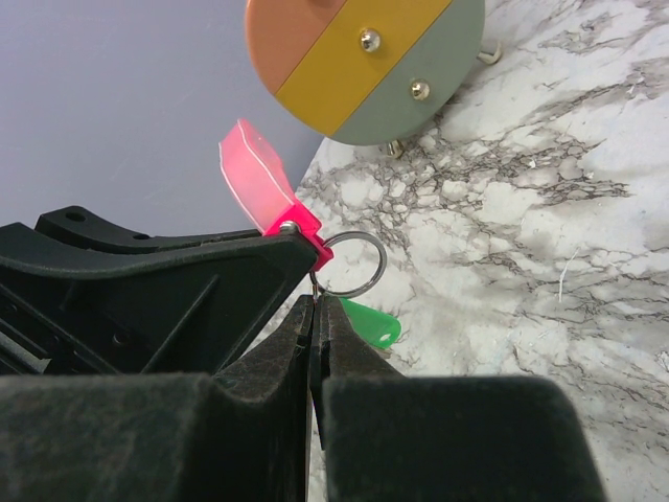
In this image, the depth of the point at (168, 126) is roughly 67 cm.
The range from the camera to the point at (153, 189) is 68 cm.
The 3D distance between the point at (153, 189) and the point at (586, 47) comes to 62 cm.
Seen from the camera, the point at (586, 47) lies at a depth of 37 cm.
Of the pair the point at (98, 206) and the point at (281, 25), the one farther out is the point at (98, 206).
